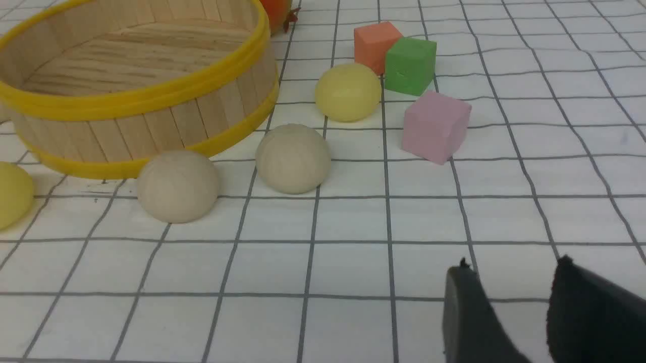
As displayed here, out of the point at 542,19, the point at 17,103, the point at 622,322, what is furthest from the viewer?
the point at 542,19

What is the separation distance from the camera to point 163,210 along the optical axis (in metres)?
0.293

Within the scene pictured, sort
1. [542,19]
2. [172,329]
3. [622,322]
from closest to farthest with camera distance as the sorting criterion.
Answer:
[622,322] < [172,329] < [542,19]

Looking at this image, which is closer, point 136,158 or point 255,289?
point 255,289

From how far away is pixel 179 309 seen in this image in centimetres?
25.7

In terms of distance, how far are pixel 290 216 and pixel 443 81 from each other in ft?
0.674

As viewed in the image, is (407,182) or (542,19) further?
(542,19)

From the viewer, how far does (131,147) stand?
323 millimetres

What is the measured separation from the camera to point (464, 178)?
0.318 metres

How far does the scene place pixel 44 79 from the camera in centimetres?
40.2

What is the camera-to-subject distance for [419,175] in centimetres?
32.3

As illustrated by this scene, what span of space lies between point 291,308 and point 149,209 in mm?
117

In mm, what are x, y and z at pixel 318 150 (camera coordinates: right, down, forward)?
(-9, -26, 309)

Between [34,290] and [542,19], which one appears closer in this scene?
[34,290]

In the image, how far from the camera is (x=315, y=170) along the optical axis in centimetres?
30.7

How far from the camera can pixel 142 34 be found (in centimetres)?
44.4

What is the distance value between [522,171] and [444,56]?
0.576ft

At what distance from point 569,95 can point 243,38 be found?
28.6 cm

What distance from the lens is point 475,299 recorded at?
0.095m

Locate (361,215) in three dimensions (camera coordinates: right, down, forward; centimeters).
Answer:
(1.9, 1.7, 30.0)

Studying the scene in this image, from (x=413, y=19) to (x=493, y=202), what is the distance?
0.293 metres

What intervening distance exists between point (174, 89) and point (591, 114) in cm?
31.3

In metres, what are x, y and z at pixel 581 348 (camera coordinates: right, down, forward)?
(0.051, 0.033, 0.095)
